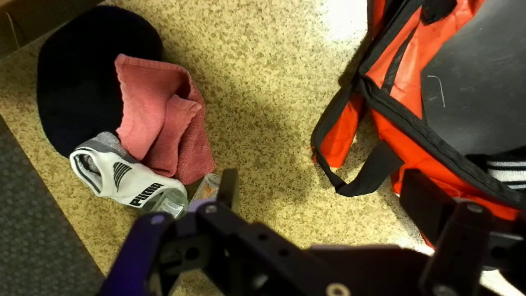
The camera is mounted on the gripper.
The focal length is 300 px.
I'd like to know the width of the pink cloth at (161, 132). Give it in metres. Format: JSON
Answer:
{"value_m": 0.108}
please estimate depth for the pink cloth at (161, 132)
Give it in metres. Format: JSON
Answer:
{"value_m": 0.398}
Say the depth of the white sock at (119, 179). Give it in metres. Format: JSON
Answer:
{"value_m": 0.377}
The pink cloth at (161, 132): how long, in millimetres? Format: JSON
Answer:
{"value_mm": 156}
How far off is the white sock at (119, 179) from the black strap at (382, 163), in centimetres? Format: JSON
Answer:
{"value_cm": 31.5}
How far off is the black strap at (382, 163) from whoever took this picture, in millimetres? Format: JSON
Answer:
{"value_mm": 332}
